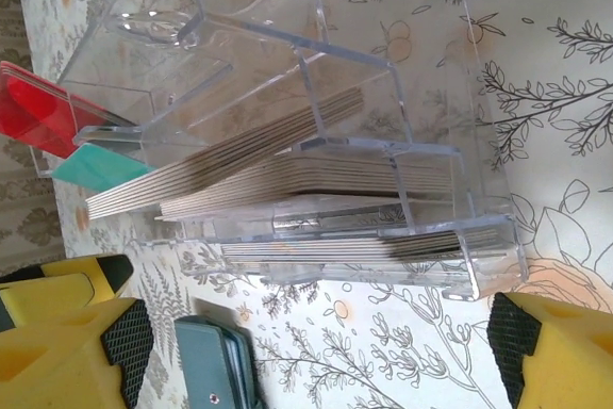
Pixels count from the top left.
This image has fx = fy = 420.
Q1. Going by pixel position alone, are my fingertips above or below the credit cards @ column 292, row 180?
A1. Below

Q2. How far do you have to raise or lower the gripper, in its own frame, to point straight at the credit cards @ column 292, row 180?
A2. 2.5 cm up

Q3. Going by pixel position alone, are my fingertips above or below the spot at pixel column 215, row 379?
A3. Above

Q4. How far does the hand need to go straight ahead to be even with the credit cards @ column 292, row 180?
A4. 1.8 cm

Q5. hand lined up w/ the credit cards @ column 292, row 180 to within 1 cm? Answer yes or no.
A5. No

